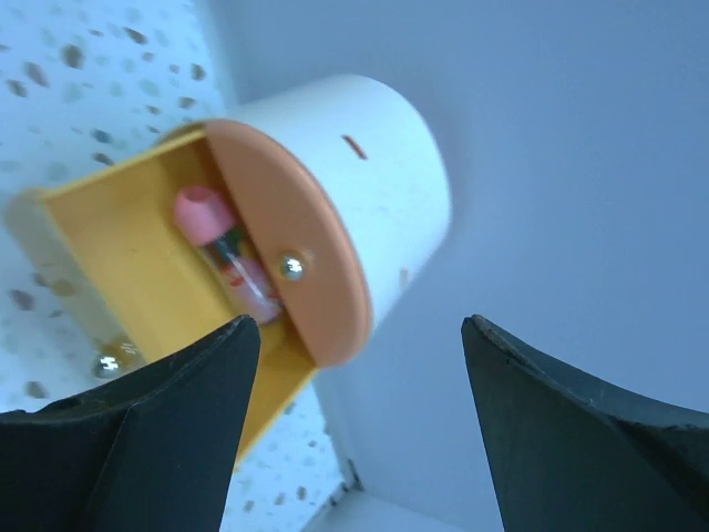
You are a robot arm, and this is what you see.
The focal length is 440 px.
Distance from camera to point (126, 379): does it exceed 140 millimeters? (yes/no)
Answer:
No.
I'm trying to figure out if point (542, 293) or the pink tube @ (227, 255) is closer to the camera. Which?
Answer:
Should be the pink tube @ (227, 255).
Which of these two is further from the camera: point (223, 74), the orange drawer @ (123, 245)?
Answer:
Point (223, 74) is the more distant one.
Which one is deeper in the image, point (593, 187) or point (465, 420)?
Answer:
I think point (465, 420).
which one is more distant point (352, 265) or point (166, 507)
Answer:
The more distant is point (352, 265).
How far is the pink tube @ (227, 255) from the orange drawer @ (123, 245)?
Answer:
Approximately 74 millimeters.
